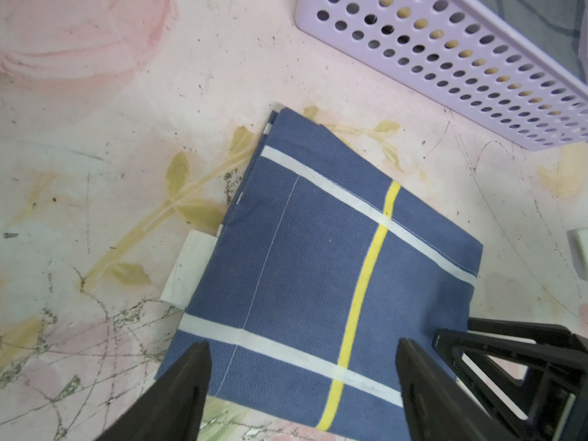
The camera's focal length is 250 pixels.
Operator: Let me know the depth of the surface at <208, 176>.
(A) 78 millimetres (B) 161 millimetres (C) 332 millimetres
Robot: B
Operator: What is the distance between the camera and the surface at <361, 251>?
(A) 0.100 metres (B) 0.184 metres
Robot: B
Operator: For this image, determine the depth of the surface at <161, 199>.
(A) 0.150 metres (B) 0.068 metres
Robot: A
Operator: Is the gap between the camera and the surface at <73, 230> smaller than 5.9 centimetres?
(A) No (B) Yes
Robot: A
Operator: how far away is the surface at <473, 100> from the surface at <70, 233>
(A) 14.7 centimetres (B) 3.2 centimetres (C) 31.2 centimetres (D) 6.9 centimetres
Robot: C
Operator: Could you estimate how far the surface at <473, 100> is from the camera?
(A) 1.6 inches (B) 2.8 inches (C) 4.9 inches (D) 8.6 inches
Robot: D
